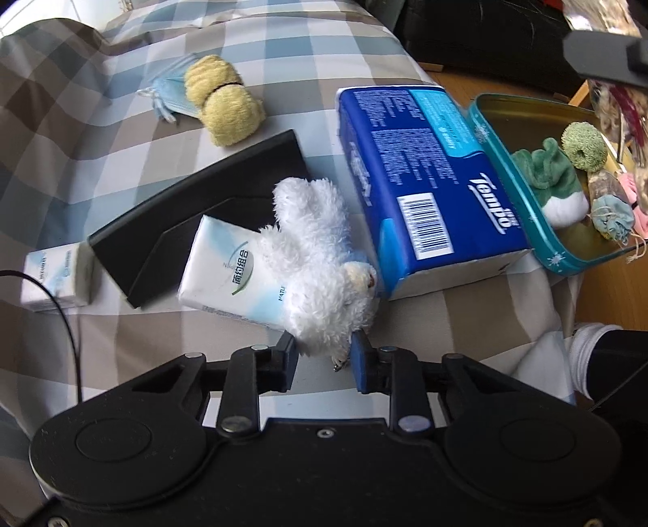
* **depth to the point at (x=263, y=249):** 15.3 centimeters.
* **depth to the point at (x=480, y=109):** 26.2 centimeters.
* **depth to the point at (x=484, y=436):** 5.2 centimeters.
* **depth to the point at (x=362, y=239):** 21.8 centimeters.
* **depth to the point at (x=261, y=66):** 30.4 centimeters.
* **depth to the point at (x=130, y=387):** 7.0 centimeters.
